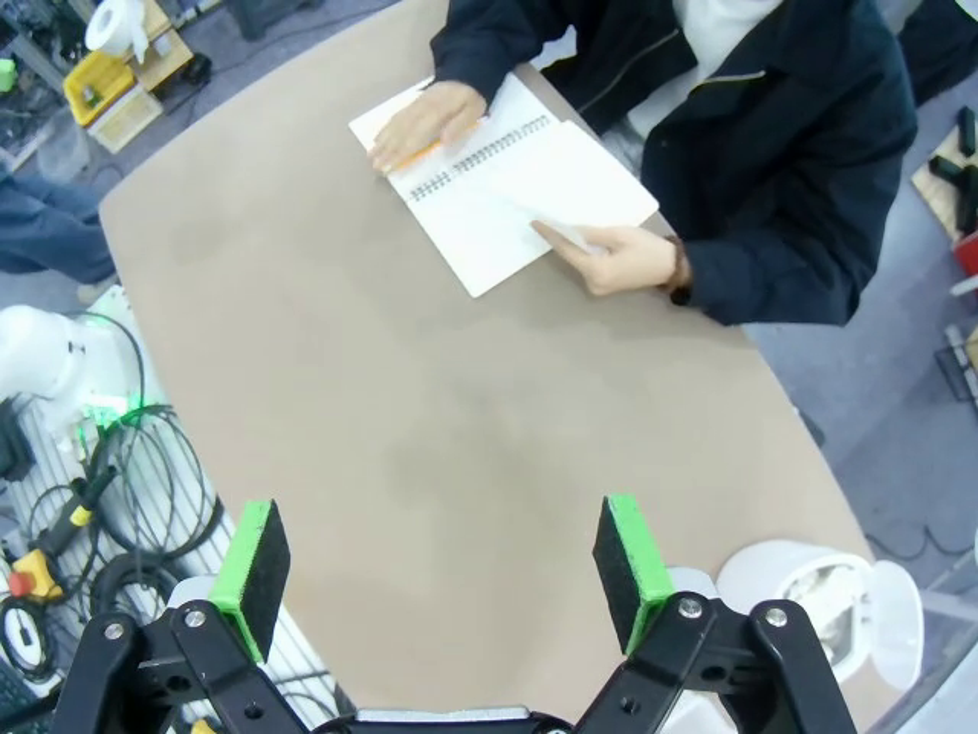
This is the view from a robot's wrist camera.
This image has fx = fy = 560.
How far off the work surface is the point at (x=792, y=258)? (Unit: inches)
3.0

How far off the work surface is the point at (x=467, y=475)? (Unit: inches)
0.0

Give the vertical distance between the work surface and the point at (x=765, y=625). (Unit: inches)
19.2

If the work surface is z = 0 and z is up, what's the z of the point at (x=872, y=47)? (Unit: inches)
9.5

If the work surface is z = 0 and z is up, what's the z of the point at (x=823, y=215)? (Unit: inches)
3.7

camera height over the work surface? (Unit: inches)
22.7

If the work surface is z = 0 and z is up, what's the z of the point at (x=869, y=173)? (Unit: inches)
5.8

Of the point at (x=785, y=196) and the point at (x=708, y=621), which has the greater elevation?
point at (x=708, y=621)

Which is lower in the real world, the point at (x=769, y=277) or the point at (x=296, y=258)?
point at (x=296, y=258)

